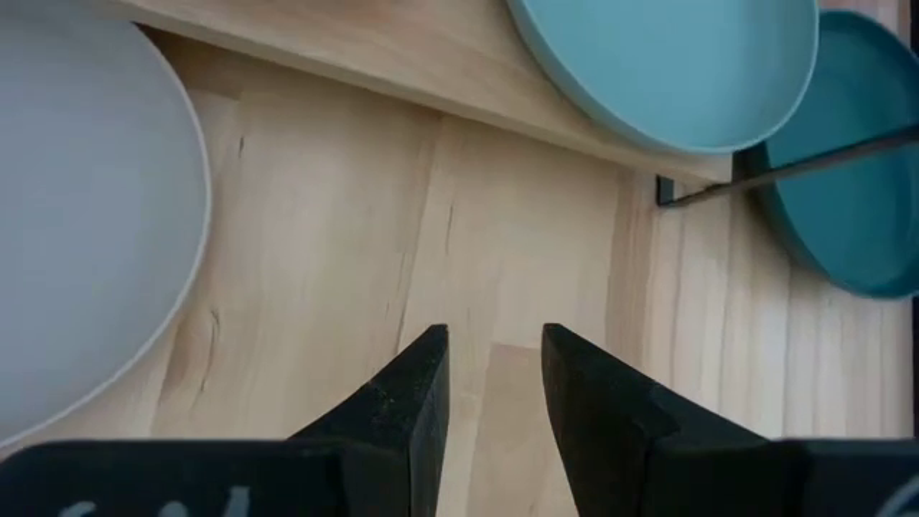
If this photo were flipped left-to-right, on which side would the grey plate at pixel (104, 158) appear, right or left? Right
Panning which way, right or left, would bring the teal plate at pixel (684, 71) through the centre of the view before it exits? Right
